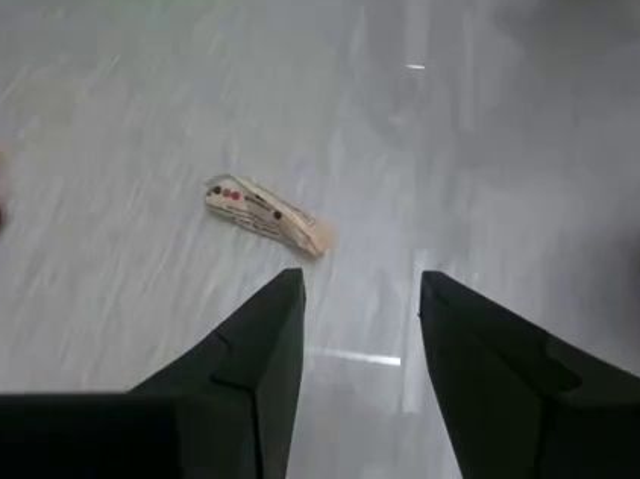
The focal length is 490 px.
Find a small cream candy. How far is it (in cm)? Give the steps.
Location: (240, 199)
Opposite edges: (206, 184), (331, 246)
Apparent size = √((331 − 206)² + (246 − 184)²) = 140 px
Real size ≈ 7.8 cm
Distance from the camera = focal length × real size ÷ apparent size = 490 × 7.8 ÷ 140 = 27.3 cm
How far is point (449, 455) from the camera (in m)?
0.240
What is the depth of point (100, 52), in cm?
33.2
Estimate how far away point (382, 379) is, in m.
0.253
